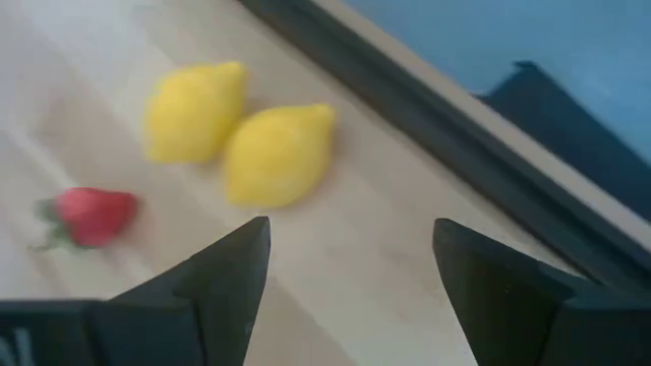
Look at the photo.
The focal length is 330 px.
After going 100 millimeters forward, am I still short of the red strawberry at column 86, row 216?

no

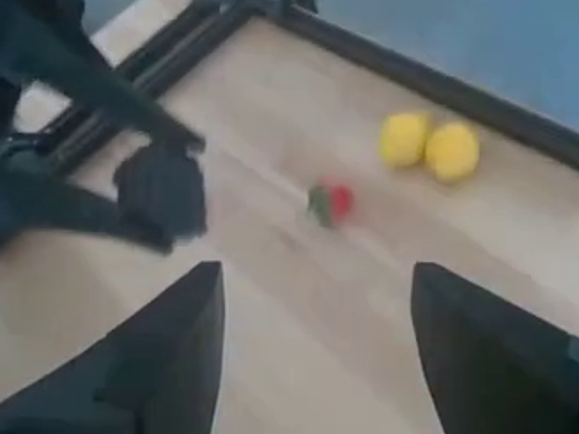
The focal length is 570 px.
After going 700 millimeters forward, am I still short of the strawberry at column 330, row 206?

no

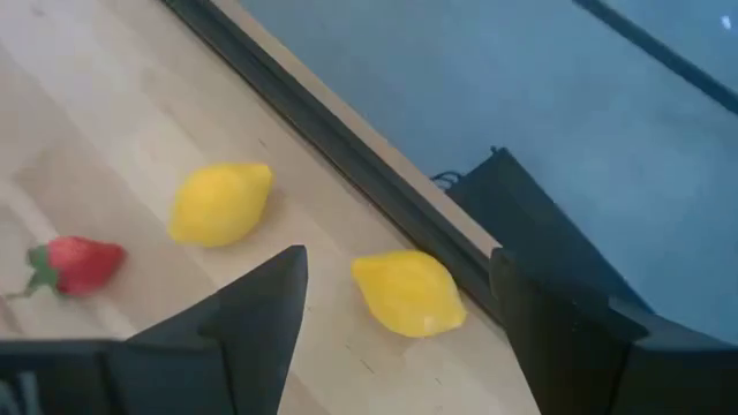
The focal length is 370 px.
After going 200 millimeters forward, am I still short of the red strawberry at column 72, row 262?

no

